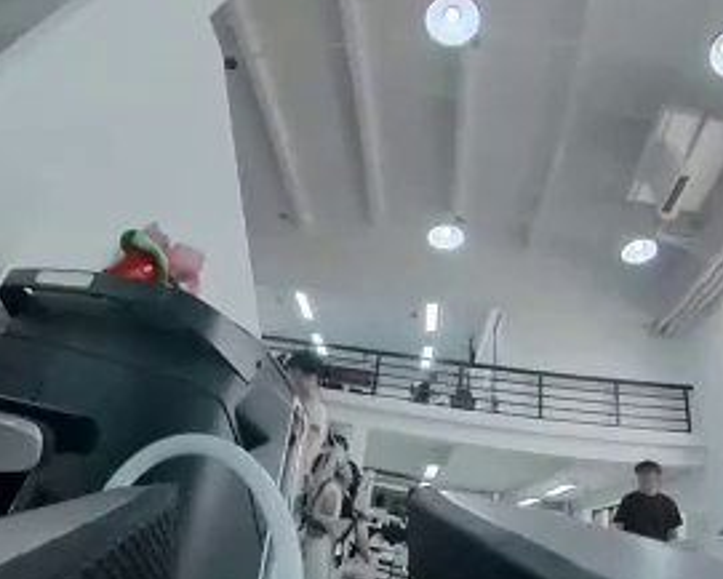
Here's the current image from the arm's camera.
Between the spot at (518,153) and the spot at (174,377), the one that lies farther from the camera is the spot at (518,153).
Measured from the camera, the spot at (377,84) is 5.53 m away.
The camera is separated from the spot at (441,236) by 6.02 m.
The z-distance from the camera to the spot at (22,398) is 0.45 m.
A straight line from the spot at (550,348) to the spot at (441,236) would be 2.81 m long.
The distance between the lens and the spot at (550,348) is 6.78 m.
